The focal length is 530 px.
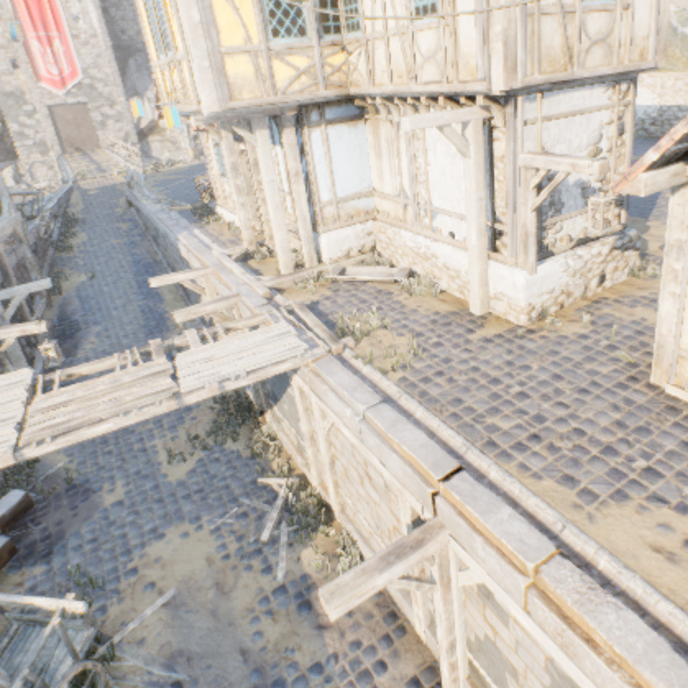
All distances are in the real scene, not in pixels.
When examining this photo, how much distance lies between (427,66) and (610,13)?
306 centimetres

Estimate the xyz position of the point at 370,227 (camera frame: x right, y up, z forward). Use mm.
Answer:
(679, 2899, 12723)

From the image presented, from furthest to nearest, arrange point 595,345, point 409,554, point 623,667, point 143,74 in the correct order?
point 143,74 > point 595,345 > point 409,554 > point 623,667

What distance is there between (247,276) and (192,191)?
551 inches

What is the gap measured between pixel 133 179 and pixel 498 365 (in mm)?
22121

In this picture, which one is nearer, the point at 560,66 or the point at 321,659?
the point at 560,66

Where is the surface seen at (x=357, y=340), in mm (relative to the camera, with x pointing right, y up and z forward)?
(275, 91, 9569)

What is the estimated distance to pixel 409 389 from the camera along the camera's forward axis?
26.1 ft

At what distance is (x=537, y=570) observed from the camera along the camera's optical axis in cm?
490

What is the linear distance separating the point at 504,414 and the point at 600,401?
1.33 metres

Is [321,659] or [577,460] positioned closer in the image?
[577,460]

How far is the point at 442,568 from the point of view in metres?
6.29

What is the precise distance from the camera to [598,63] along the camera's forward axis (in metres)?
7.81

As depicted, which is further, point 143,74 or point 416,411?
point 143,74

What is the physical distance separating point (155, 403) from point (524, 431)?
5.45 metres

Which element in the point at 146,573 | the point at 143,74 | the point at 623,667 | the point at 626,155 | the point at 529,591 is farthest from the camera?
the point at 143,74

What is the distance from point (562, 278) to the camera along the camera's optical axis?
30.0 feet

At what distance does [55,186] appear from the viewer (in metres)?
30.1

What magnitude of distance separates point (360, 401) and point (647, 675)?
4.51 m

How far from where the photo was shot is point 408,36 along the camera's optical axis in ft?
27.9

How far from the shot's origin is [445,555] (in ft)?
20.4

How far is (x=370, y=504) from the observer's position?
866 centimetres

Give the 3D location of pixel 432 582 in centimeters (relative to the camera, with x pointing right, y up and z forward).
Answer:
(107, -275, 642)
